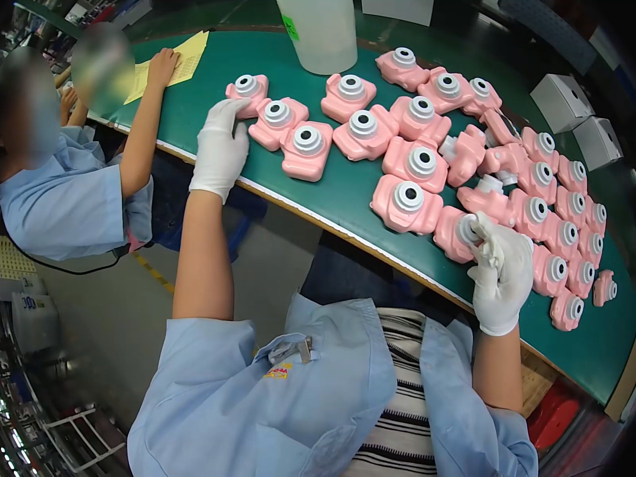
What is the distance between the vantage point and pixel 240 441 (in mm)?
123

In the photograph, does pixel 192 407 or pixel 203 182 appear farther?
pixel 203 182

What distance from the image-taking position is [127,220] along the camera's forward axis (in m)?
0.474

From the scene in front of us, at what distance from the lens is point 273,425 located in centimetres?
14.4

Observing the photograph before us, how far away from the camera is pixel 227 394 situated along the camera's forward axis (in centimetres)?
15.9

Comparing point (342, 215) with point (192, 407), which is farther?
point (342, 215)

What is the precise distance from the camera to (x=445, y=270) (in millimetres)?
277

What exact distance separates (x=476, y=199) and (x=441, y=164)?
0.065m

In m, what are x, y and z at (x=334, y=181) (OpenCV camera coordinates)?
(0.021, -0.074, 0.310)

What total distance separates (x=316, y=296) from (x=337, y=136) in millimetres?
303

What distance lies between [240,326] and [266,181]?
19.7 cm

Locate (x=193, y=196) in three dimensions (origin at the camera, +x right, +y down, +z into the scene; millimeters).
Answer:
(-163, -58, 289)

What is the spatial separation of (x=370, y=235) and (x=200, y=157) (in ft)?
0.808

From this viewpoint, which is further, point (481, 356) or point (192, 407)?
point (481, 356)

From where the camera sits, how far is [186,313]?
285mm

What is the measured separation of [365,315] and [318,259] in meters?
0.216

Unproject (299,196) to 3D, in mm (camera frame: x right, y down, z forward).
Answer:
(-24, -55, 317)

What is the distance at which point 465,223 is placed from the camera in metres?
0.234

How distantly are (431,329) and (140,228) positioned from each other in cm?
68.9

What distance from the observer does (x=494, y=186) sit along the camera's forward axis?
0.229 m

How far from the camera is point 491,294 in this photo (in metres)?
0.191
